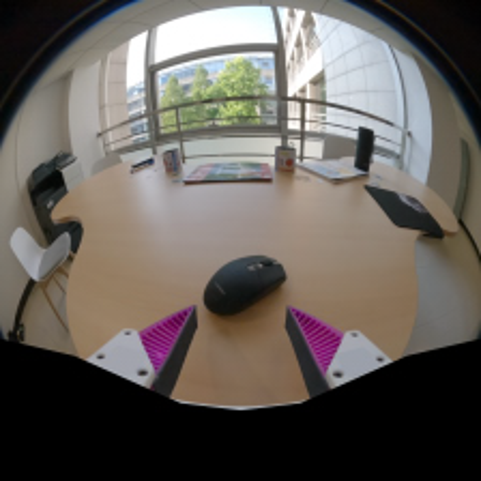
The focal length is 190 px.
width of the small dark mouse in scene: 5.7 cm
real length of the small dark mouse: 10.2 cm
